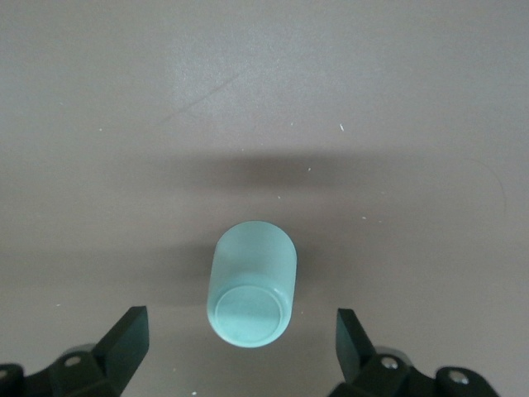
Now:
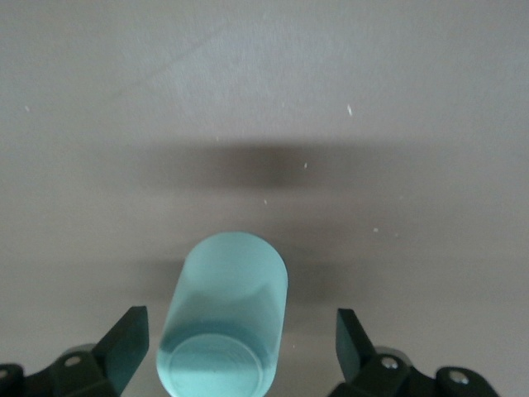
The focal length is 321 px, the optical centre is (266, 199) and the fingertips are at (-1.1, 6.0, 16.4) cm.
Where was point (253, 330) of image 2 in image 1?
[275, 284]
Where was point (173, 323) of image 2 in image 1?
[217, 282]
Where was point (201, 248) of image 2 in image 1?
[231, 233]
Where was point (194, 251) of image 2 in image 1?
[226, 235]
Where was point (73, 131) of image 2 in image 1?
[133, 145]
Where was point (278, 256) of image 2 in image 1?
[289, 239]
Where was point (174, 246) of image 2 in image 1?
[207, 232]
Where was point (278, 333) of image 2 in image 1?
[292, 294]
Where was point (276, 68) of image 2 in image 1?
[286, 97]
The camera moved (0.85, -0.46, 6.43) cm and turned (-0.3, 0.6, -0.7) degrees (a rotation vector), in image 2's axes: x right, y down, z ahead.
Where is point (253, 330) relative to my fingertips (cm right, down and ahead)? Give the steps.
Same point in image 1: (275, 284)
Lens distortion: small
Without the rotation = (275, 284) rotated by (0.3, -0.6, 0.7) degrees = (271, 282)
Parallax in y = 282 - 330 = -48 px
Pixels from centre = 282 - 199 = 83 px
Depth = (focal length * move down - pixels from centre * move ahead) / parallax = (321 * (-0.46) - 83 * 6.43) / (-48) = (-147.66 - 533.69) / (-48) = -681.35 / (-48) = 14.2 cm
Right of the camera = (x - centre x) * depth / focal length = (253 - 266) * 14.2 / 321 = -0.6 cm
Down from the camera = (y - centre y) * depth / focal length = (330 - 199) * 14.2 / 321 = 5.8 cm
From the fingertips = (right, down, depth) - fingertips = (-0.6, 5.8, 14.2) - (-1.1, 6.0, 16.4) = (0.5, -0.2, -2.2) cm
If I closed now, would that point be between the fingertips? yes
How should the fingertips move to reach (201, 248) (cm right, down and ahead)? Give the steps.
Same point in image 1: (231, 233)
Lens distortion: small
Without the rotation = (231, 233) rotated by (0.3, -0.6, 0.7) degrees = (227, 231)
Parallax in x = 227 - 201 = 26 px
Pixels from centre = 227 - 266 = -39 px
Depth = (focal length * move right - pixels from centre * move ahead) / parallax = (321 * 0.85 - (-39) * 6.43) / 26 = (272.85 - (-250.77)) / 26 = 523.62 / 26 = 20.1 cm
Right of the camera = (x - centre x) * depth / focal length = (201 - 266) * 20.1 / 321 = -4.1 cm
Down from the camera = (y - centre y) * depth / focal length = (248 - 199) * 20.1 / 321 = 3.1 cm
From the fingertips = (right, down, depth) - fingertips = (-4.1, 3.1, 20.1) - (-1.1, 6.0, 16.4) = (-3.0, -2.9, 3.7) cm
If I closed now, would that point be between the fingertips? no
